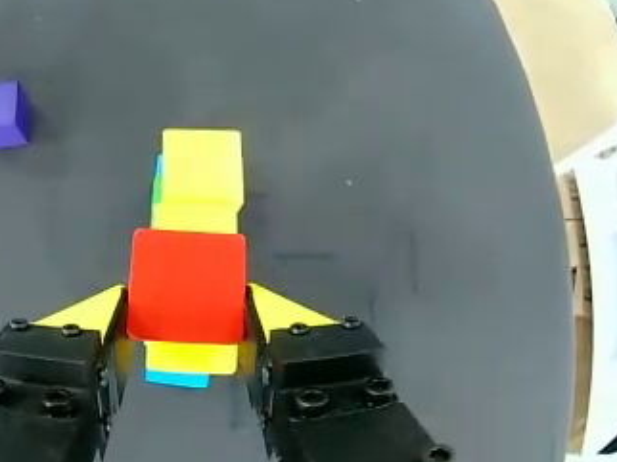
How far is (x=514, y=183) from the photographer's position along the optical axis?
1.030 feet

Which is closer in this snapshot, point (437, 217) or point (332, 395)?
point (332, 395)

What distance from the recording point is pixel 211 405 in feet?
0.683

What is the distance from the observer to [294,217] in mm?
247

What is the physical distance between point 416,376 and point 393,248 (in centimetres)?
8.7

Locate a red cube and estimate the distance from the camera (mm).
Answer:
(184, 284), 102 mm

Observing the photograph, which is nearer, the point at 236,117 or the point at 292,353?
the point at 292,353

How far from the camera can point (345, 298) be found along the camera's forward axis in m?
0.246

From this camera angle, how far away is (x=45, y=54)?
0.217 m

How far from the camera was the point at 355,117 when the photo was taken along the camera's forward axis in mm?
278

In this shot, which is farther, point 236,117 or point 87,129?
point 236,117

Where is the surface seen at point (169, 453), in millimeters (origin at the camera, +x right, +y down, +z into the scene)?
(-66, 129, 195)

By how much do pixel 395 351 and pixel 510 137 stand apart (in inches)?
8.28

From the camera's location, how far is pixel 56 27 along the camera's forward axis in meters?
0.223

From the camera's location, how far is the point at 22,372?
2.52 inches

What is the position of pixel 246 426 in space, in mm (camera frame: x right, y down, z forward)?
(-28, 113, 211)

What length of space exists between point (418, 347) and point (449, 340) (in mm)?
26

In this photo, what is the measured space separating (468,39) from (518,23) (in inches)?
71.37
